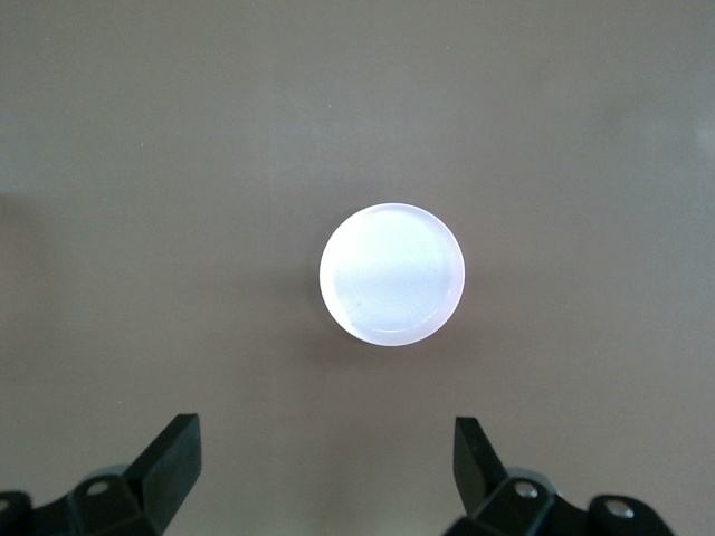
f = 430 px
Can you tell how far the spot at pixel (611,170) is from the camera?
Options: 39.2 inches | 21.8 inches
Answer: 21.8 inches
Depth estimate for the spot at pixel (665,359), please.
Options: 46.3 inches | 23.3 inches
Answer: 23.3 inches
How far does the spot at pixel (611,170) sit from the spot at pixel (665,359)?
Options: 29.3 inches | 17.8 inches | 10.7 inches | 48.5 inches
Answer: 10.7 inches
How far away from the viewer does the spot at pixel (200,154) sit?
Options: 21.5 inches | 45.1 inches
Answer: 21.5 inches
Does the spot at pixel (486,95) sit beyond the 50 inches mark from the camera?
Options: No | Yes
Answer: No
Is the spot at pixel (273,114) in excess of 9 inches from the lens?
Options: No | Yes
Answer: Yes
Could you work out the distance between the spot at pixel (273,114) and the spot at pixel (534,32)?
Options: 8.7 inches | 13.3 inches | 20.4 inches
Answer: 13.3 inches
